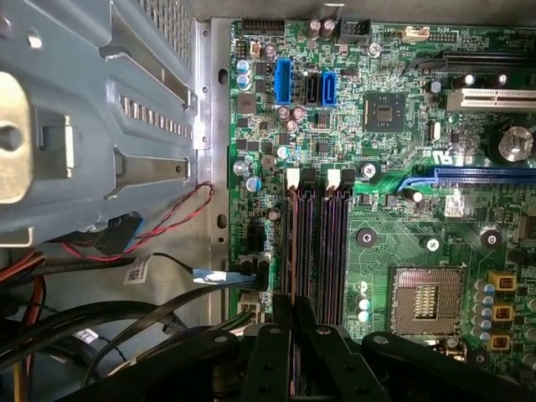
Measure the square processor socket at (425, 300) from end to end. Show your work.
Actual span ≈ 4.2 cm
Edges: (392, 300), (461, 300)
Span in pixels = 461 − 392 = 69 px
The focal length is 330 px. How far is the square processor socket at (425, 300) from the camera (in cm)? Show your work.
Distance = focal length × actual span ÷ span in pixels = 330 × 4.2 ÷ 69 = 20.1 cm
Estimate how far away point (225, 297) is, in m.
0.20
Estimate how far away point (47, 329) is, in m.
0.15
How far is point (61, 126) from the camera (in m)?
0.06
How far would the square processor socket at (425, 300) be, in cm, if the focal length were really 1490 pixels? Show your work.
Distance = focal length × actual span ÷ span in pixels = 1490 × 4.2 ÷ 69 = 90.7 cm
